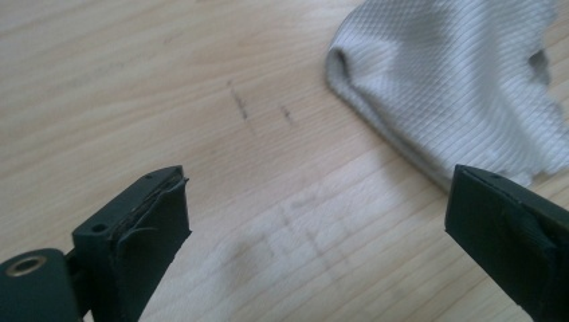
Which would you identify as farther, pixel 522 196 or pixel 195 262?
pixel 195 262

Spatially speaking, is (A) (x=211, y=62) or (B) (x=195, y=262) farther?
(A) (x=211, y=62)

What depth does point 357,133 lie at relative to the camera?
6.17 inches

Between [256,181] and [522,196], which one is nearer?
[522,196]

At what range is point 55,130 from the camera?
170mm

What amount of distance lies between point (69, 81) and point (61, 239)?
0.104 m

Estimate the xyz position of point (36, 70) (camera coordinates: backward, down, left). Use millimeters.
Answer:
(-191, -60, 164)

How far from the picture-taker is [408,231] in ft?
0.440

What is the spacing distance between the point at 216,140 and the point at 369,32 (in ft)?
0.370

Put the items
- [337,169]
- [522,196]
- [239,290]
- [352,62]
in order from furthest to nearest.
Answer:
1. [352,62]
2. [337,169]
3. [239,290]
4. [522,196]

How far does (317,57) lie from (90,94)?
143mm

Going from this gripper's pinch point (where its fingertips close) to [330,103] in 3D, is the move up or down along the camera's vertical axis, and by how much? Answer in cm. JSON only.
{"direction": "up", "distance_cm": 4.0}

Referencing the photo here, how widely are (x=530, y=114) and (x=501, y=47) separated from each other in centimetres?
4.5

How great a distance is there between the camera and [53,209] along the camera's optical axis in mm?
149

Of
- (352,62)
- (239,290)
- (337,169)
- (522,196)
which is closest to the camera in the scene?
(522,196)

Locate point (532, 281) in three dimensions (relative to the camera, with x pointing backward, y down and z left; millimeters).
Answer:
(-66, 27, -56)

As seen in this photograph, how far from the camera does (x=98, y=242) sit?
0.189ft

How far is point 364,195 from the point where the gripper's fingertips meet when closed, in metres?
0.042

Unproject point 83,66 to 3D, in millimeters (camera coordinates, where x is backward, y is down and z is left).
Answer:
(-190, -62, 132)

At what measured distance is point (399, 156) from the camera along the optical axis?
0.150 m

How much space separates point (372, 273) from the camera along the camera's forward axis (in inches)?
5.03

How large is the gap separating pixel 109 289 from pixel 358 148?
0.407 feet

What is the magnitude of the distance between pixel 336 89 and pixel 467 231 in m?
0.107

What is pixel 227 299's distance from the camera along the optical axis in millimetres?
127

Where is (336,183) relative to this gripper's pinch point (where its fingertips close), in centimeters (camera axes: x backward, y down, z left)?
(-3.2, 0.4, -1.6)

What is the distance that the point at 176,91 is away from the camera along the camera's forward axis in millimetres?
176

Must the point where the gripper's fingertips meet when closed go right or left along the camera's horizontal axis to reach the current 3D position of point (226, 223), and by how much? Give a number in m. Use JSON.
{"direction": "left", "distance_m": 0.038}
